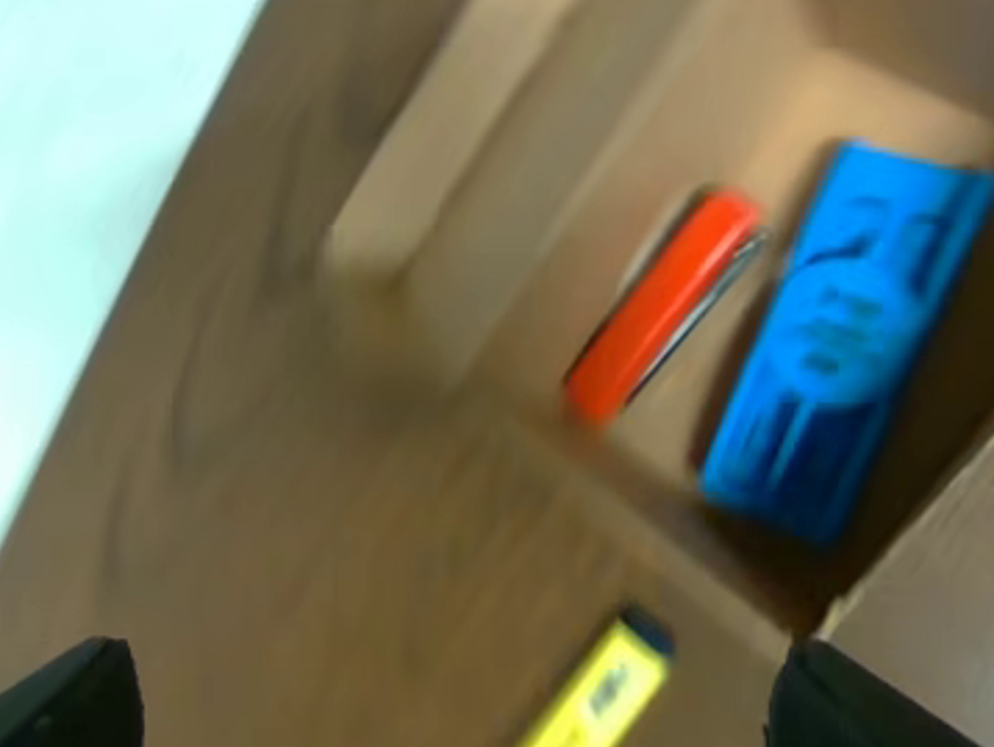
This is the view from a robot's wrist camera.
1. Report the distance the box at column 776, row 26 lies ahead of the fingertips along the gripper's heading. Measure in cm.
26.6
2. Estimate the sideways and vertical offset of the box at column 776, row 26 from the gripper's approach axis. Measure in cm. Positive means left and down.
-11.7, -4.2
